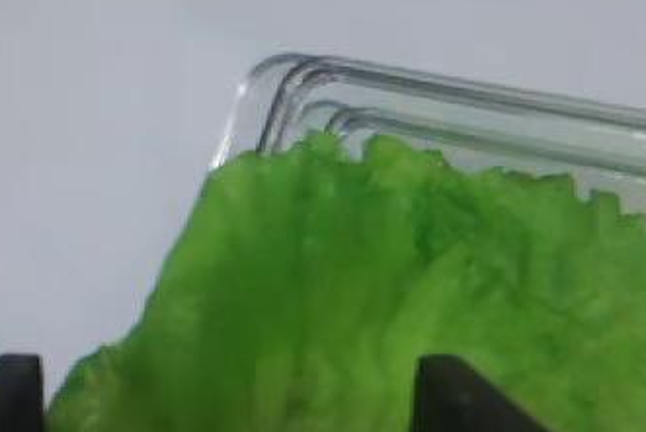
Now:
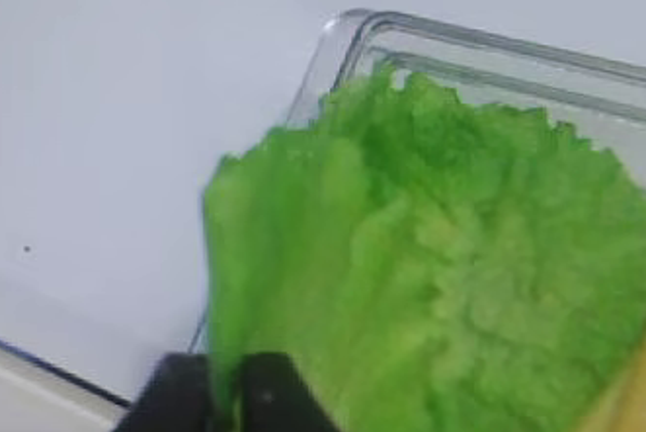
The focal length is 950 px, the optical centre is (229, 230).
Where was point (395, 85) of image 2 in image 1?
[349, 152]
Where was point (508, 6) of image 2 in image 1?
[513, 15]
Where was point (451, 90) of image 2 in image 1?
[435, 154]
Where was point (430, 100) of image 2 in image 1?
[404, 169]
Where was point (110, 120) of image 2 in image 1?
[23, 212]
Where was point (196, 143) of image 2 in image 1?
[126, 235]
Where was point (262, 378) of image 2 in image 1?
on the gripper
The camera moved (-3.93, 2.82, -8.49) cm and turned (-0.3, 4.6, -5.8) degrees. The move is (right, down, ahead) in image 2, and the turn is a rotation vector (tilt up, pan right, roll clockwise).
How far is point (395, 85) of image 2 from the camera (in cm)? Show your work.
Same point in image 1: (349, 152)
Lens distortion: small
Without the rotation = (349, 152) rotated by (0.3, -4.6, 5.8) degrees = (280, 156)
Shift in x = 280 − 395 = -115 px
Pixels from centre = 280 − 229 = 51 px
Depth = (focal length × move right − pixels from centre × move ahead) / shift = (950 × (-3.93) − 51 × (-8.49)) / (-115) = (-3733.5 − (-432.99)) / (-115) = -3300.51 / (-115) = 28.7 cm
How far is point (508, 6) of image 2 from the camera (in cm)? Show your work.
Same point in image 1: (513, 15)
Lens distortion: small
Without the rotation = (513, 15) rotated by (0.3, -4.6, 5.8) degrees = (452, 40)
Shift in x = 452 − 508 = -56 px
Pixels from centre = 452 − 229 = 223 px
Depth = (focal length × move right − pixels from centre × move ahead) / shift = (950 × (-3.93) − 223 × (-8.49)) / (-56) = (-3733.5 − (-1893.27)) / (-56) = -1840.23 / (-56) = 32.9 cm
